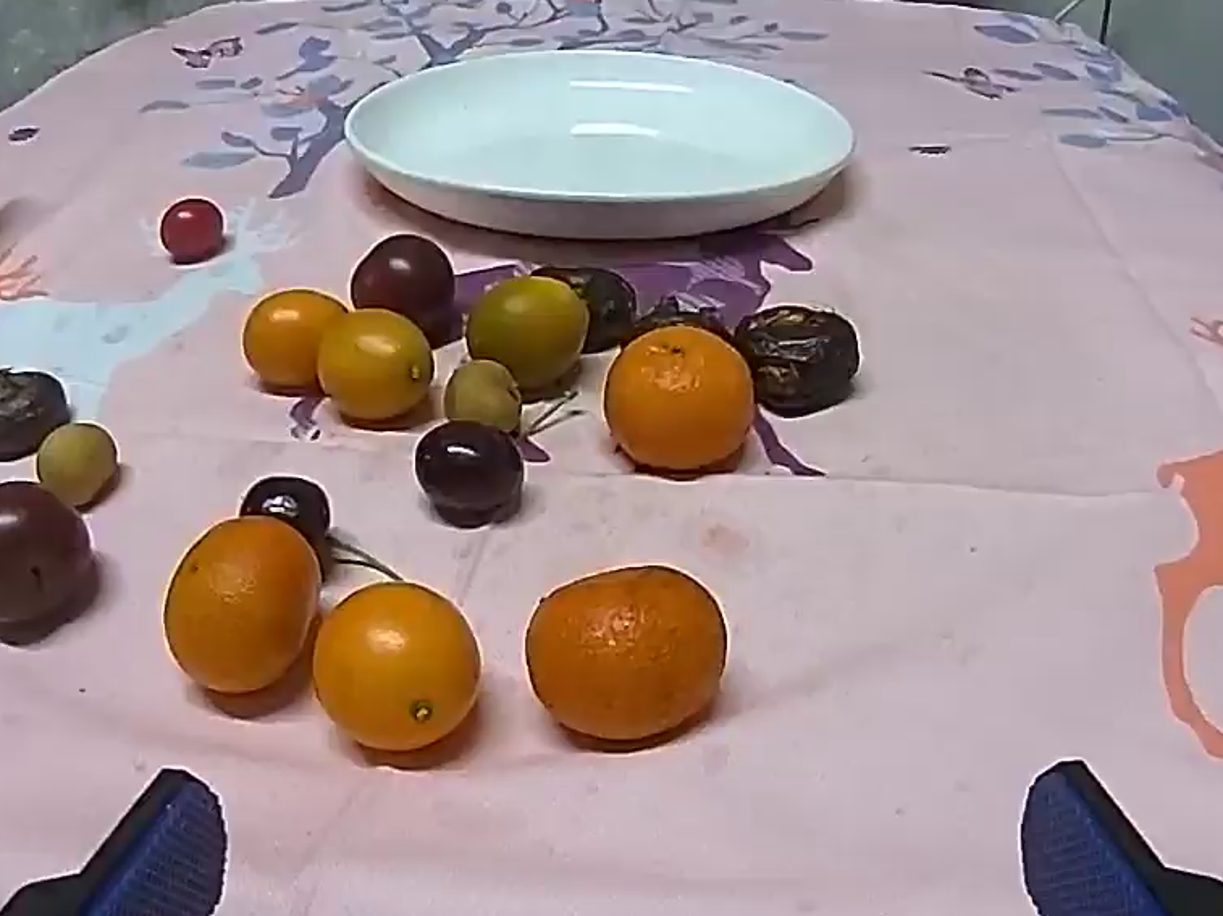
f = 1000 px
In image coordinates where x increases rightward, what sign, negative or positive, does the horizontal displacement from the larger orange seen at (680, 391) to the red cherry tomato seen at (196, 230) have? negative
If one arm comes in from the left edge of the photo and another from the right, which arm is farther from the red cherry tomato seen at (196, 230), left or right? right
Looking from the bottom of the picture upward, is the red cherry tomato seen at (196, 230) seen later than the larger orange seen at (680, 391)? yes
If you slide a card upward over the picture from the bottom, which of the red cherry tomato seen at (196, 230) or the larger orange seen at (680, 391) disappears sooner? the larger orange
